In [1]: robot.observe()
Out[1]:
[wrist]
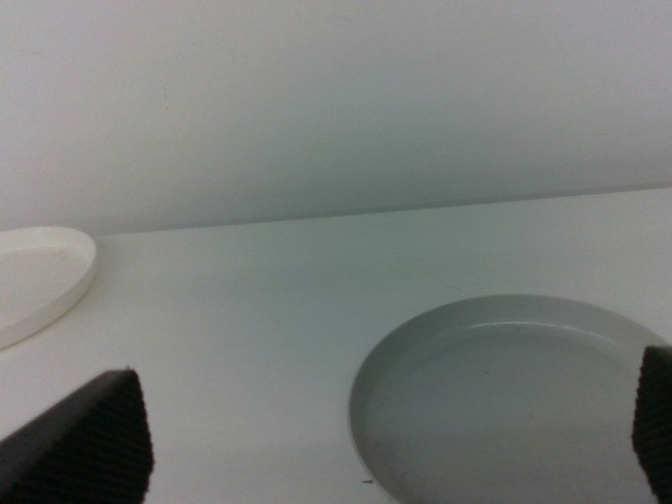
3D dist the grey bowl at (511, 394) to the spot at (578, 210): 26 cm
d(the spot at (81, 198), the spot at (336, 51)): 31 cm
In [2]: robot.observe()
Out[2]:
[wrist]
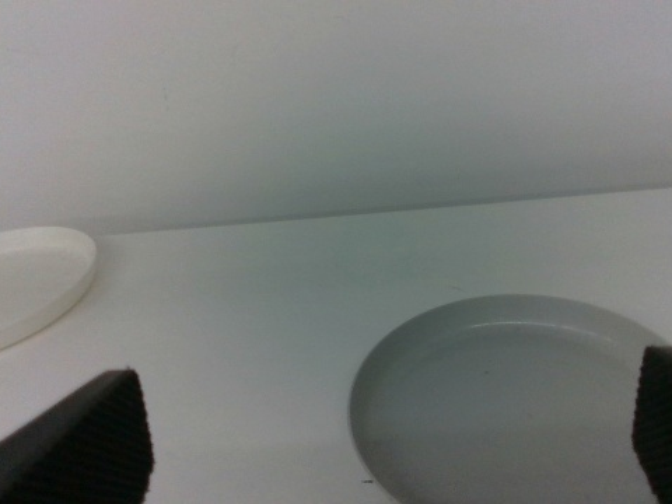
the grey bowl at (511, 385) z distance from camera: 37 cm
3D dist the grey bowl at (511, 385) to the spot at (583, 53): 35 cm
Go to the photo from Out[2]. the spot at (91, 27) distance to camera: 58 cm
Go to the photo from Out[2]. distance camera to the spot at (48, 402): 41 cm
